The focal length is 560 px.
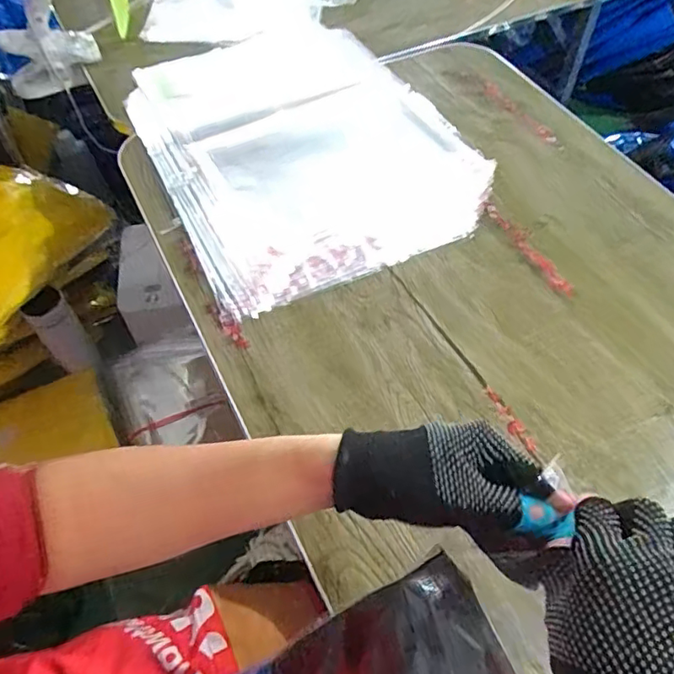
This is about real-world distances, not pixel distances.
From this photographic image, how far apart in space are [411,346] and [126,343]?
2.466 ft

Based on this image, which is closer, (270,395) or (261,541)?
(270,395)

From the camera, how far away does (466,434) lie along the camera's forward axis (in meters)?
0.324

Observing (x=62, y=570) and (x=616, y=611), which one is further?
(x=62, y=570)

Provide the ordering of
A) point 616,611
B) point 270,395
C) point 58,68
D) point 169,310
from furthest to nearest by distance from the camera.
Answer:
point 169,310, point 58,68, point 270,395, point 616,611

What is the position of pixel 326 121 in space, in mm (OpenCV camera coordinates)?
(-13, -279, 713)

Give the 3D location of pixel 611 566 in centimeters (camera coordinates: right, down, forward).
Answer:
(12.3, 10.2, 24.9)

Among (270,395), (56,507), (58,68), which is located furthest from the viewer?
(58,68)

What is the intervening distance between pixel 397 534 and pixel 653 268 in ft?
1.397

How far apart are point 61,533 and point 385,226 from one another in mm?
440

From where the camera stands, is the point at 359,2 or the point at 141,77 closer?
the point at 141,77

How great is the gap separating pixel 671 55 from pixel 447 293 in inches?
50.98

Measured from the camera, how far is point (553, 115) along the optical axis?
2.510ft

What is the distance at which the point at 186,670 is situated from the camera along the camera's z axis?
438mm

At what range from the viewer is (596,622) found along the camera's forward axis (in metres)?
0.248

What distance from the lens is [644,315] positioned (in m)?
0.587

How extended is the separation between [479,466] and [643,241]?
472mm

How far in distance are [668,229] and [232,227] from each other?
0.528 metres

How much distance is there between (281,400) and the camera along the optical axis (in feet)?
1.738

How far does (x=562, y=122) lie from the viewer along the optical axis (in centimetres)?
76.0

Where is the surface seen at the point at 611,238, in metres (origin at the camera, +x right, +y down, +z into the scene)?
(0.325, -0.117, 0.646)

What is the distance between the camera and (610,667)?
0.240m

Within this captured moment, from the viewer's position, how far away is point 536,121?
30.27 inches
